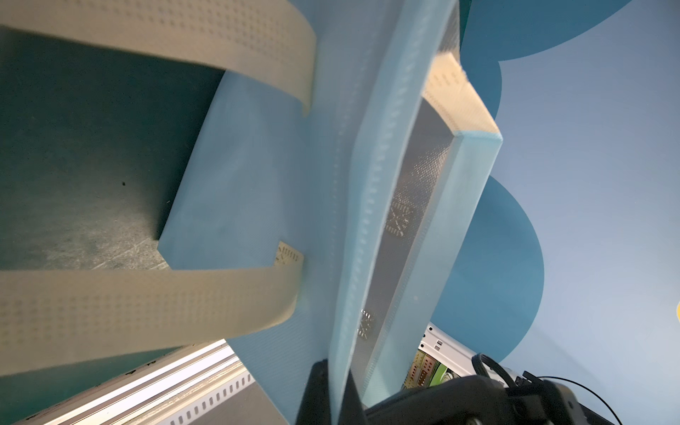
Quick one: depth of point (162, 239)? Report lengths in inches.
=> Point (162, 239) sits about 10.4 inches away.
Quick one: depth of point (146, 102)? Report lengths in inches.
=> Point (146, 102) sits about 8.9 inches away.
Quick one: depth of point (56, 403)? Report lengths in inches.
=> Point (56, 403) sits about 10.2 inches away.
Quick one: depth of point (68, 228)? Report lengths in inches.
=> Point (68, 228) sits about 8.6 inches away.
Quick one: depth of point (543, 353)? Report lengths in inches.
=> Point (543, 353) sits about 24.2 inches away.
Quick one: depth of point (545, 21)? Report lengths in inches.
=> Point (545, 21) sits about 19.2 inches away.
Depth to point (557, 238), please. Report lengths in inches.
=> Looks like 21.5 inches.
